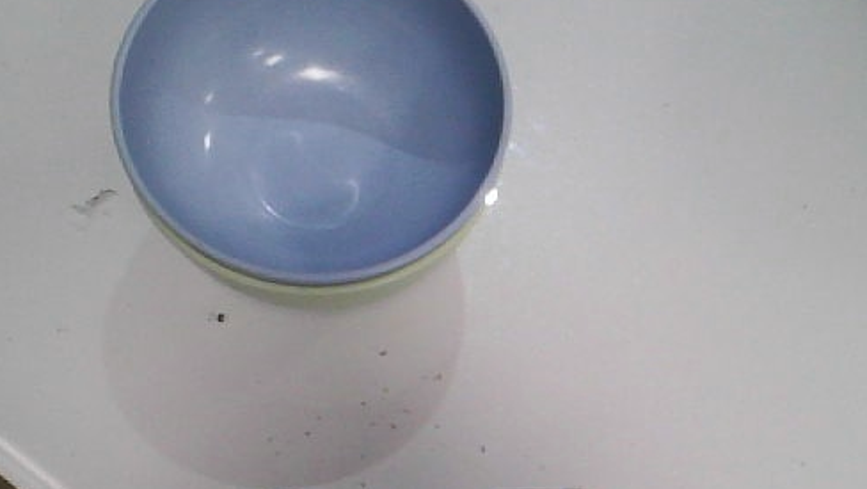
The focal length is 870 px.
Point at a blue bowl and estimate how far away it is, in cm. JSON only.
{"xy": [308, 98], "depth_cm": 35.5}
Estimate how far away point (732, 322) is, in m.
0.355
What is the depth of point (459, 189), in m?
0.321
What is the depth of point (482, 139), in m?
0.321
